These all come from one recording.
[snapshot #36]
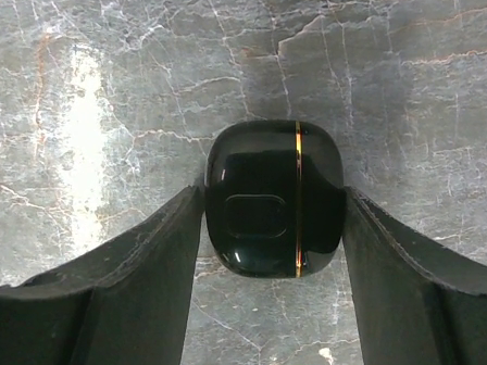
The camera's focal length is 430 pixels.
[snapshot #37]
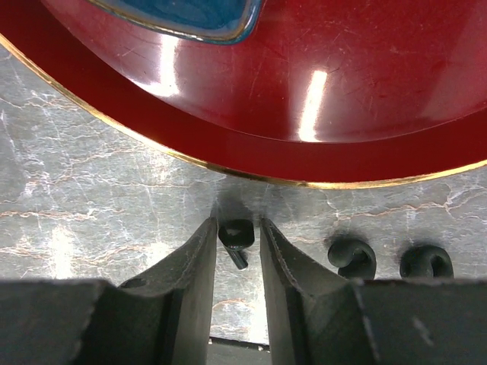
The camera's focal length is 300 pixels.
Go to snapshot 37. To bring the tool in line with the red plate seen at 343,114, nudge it right.
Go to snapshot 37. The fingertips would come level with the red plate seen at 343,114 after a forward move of 0.8 in.
